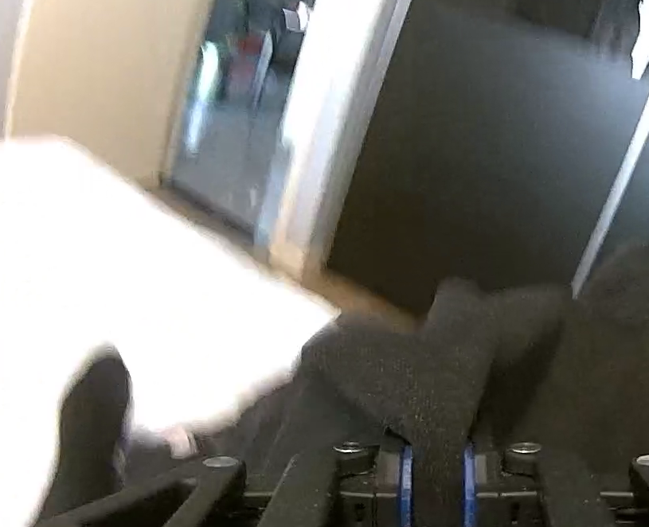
Operator: Between pixel (x=134, y=176) and pixel (x=555, y=267), which is at greater depth?
Robot: Pixel (x=134, y=176).
Operator: Depth reading at pixel (x=475, y=87)? Roughly is fine.
Robot: 163 cm.
Operator: what is distance of pixel (x=459, y=68) to the camera
Roughly is fine.
Robot: 165 cm.
Operator: Is pixel (x=342, y=141) nearer to the point the photo was taken from than pixel (x=494, y=104)? Write 1 for yes and 0 for no.
Robot: 0
Operator: How far is pixel (x=404, y=251) from where the picture was taken? Roughly is fine.
Robot: 192 cm.
Operator: need distance pixel (x=459, y=68) to pixel (x=494, y=104)
Roughly is fine.
Robot: 16 cm.
